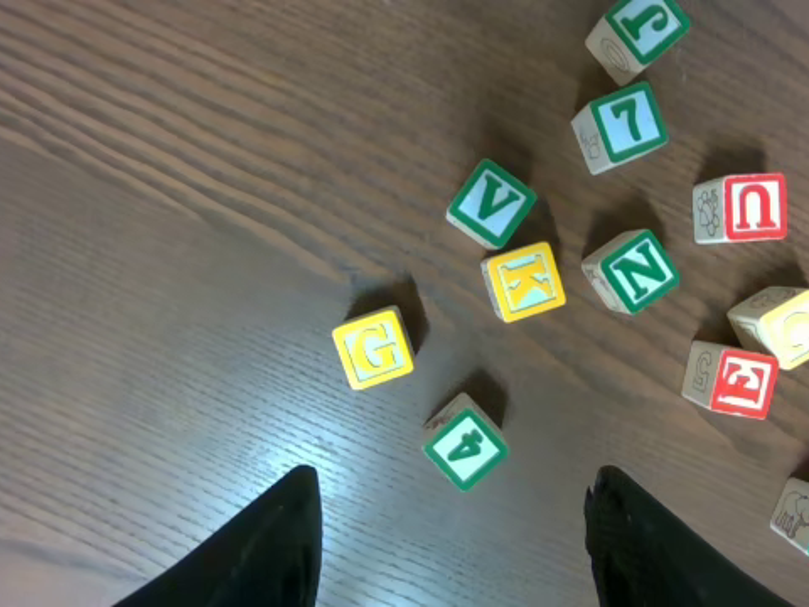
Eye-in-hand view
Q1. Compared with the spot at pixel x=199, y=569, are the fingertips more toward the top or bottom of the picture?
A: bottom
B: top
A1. B: top

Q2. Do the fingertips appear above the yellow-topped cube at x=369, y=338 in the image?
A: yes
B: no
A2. B: no

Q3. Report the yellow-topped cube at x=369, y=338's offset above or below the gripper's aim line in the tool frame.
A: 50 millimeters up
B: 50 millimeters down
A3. B: 50 millimeters down

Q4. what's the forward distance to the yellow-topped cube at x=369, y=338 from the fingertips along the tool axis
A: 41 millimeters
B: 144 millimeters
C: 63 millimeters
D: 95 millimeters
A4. B: 144 millimeters

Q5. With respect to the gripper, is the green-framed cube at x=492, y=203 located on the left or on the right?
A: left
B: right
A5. B: right

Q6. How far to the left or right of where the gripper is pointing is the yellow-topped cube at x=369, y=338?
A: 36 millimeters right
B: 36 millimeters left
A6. B: 36 millimeters left

